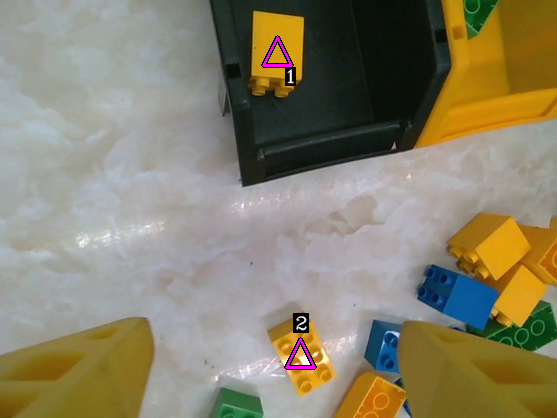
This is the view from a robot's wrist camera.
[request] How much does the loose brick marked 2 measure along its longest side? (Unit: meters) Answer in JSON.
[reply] {"answer_m": 0.052}
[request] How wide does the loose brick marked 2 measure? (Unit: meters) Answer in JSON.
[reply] {"answer_m": 0.031}
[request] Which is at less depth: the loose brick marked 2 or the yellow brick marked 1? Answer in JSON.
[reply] {"answer": "yellow brick"}
